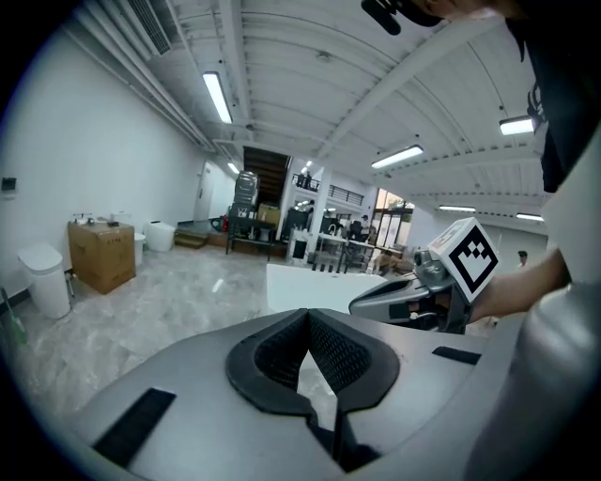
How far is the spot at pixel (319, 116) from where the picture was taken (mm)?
approximately 2010 mm

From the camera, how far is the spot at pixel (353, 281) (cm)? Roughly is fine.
approximately 146 cm

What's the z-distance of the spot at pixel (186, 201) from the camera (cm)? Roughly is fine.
approximately 320 cm

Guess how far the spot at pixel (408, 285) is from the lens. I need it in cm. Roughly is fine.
approximately 16 cm

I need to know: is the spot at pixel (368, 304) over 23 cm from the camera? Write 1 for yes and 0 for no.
0

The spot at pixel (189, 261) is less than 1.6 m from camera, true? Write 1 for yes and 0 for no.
0

